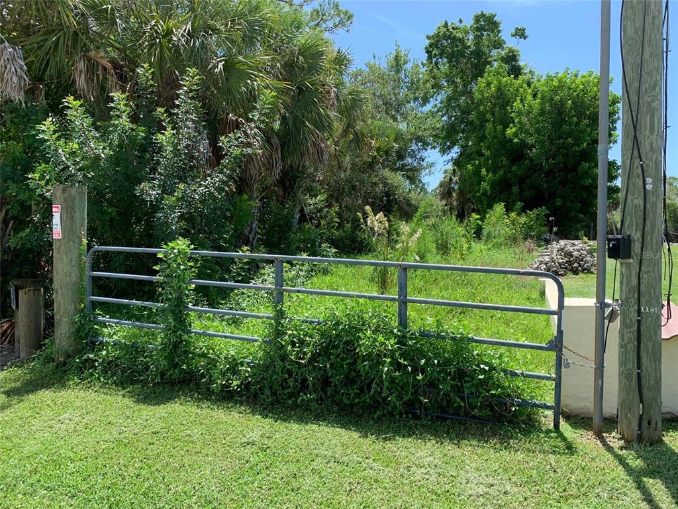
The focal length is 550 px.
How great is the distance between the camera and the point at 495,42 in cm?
3167

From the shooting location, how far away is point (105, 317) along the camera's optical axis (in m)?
6.48

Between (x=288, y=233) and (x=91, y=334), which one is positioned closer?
(x=91, y=334)

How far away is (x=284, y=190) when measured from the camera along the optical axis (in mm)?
14055

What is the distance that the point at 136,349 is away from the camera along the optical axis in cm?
576

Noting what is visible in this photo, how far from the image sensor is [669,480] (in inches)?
139

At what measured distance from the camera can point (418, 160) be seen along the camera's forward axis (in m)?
28.9

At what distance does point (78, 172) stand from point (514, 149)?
22.7 meters

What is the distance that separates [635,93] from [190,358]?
177 inches

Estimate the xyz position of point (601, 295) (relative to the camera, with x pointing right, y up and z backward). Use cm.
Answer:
(203, -31, -423)

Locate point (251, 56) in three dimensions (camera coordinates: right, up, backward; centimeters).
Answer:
(-153, 347, -960)

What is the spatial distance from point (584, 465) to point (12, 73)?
8087 mm

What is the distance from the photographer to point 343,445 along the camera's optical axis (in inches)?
160

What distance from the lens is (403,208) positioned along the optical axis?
22.6 meters

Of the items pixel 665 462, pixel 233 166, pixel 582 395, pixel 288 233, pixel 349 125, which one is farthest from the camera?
pixel 349 125

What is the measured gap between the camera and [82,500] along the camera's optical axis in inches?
133

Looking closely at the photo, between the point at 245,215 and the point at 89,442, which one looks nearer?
the point at 89,442

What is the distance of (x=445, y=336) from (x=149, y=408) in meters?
2.70

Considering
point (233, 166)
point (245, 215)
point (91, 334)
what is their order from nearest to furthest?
point (91, 334), point (233, 166), point (245, 215)

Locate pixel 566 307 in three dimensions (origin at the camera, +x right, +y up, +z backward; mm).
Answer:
(1964, -455, -4723)

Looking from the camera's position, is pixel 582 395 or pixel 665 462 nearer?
pixel 665 462

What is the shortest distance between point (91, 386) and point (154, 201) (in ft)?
10.1

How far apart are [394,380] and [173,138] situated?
16.3ft
